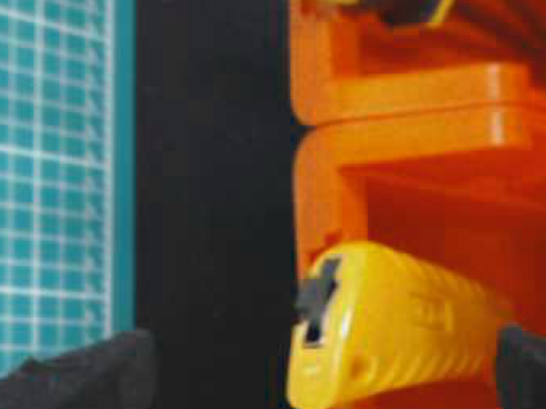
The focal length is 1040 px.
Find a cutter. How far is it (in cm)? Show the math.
Pixel: (397, 340)
Opposite edges: (370, 241), (406, 387)
Span in pixels = sqrt((406 - 370)**2 + (387 - 241)**2) = 150 px
Real span ~ 3.7 cm
Depth = focal length * real span / span in pixels = 1040 * 3.7 / 150 = 25.7 cm
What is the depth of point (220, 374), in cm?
40.5
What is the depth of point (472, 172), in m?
0.258
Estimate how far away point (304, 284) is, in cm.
22.9
